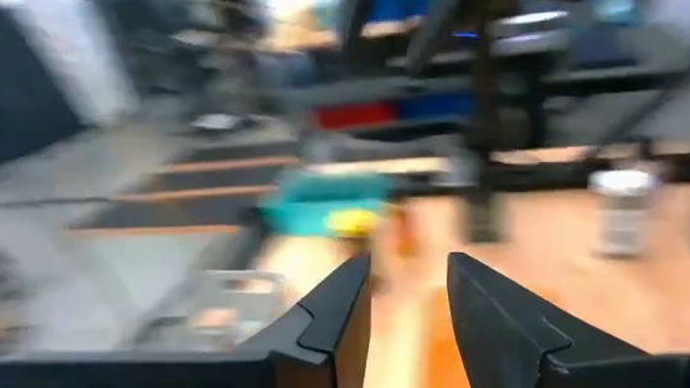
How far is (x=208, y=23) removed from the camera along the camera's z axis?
13.146ft

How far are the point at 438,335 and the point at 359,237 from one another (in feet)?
0.486

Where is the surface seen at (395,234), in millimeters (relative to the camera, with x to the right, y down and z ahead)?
(75, 59, 588)

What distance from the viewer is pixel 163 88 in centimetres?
477.6

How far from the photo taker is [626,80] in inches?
38.26

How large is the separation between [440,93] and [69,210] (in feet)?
10.017

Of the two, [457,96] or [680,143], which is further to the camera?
[457,96]

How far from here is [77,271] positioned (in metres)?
2.469

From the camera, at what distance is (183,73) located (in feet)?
14.310

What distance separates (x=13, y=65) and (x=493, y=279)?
541.1 centimetres

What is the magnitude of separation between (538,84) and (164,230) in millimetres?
2431

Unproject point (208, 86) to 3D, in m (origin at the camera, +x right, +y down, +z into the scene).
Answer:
(-1.419, -1.129, 4.378)

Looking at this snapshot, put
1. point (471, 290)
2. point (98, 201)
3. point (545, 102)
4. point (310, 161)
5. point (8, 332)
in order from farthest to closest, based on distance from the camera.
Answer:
point (98, 201) → point (310, 161) → point (8, 332) → point (545, 102) → point (471, 290)

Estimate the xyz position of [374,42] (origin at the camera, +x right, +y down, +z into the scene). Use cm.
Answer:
(17.5, -88.4, 238.8)

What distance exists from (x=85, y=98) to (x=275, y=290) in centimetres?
510.1

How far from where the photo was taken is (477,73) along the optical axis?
0.541m

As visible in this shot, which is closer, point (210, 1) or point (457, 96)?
point (457, 96)

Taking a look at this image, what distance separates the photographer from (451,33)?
0.203 metres

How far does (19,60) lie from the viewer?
4.230m

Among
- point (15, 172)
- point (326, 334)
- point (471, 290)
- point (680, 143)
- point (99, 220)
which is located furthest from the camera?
point (15, 172)

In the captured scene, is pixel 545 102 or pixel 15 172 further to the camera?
pixel 15 172

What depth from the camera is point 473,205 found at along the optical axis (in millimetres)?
566

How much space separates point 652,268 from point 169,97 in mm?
5058
